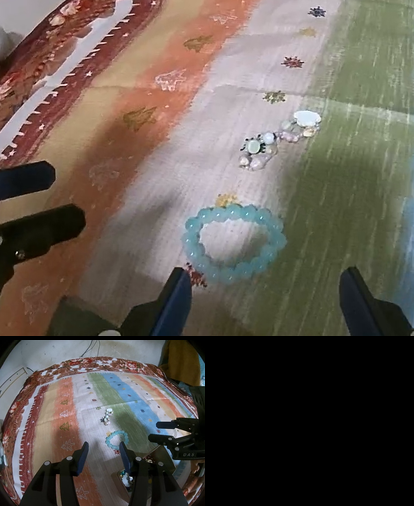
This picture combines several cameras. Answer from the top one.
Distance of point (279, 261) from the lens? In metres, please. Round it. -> 0.21
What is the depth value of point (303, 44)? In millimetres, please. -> 339
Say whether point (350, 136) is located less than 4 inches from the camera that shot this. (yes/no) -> no
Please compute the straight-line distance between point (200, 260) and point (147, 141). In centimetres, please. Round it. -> 14
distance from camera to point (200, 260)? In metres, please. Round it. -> 0.23
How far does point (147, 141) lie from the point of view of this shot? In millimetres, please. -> 317
